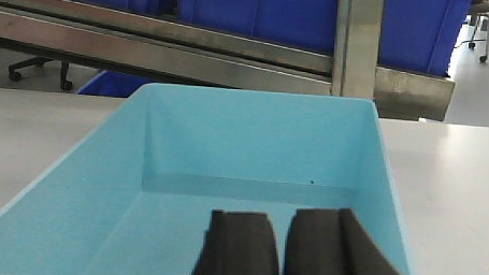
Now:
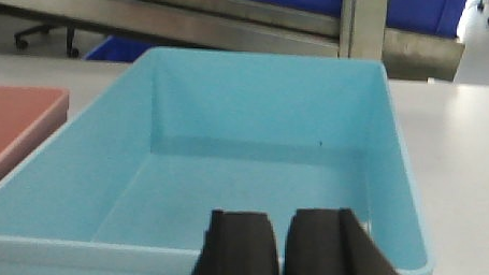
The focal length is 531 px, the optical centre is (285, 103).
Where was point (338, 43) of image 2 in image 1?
[330, 80]
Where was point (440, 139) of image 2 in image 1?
[431, 177]
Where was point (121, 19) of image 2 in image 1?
[117, 53]
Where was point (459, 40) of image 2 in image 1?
[450, 78]
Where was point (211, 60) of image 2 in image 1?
[204, 97]
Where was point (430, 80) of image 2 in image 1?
[421, 119]
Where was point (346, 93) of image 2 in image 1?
[338, 131]
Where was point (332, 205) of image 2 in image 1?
hidden
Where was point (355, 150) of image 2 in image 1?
[346, 188]
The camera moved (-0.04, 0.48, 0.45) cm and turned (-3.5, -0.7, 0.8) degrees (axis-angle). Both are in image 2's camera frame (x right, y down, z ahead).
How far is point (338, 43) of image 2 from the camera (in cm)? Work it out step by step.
Same point in image 1: (330, 80)
Lens distortion: small
Corrected for the turn = (330, 80) rotated by (3.5, 0.7, -0.8) degrees = (336, 47)
Disparity in y = 47 - 43 = 4 px, too small to triangulate
Estimated depth ≈ 75.5 cm
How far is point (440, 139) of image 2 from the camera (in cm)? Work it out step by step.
Same point in image 1: (431, 177)
Lens distortion: small
Corrected for the turn = (431, 177) rotated by (3.5, 0.7, -0.8) degrees = (438, 142)
Disparity in y = 142 - 139 = 3 px, too small to triangulate
Estimated depth ≈ 61.2 cm
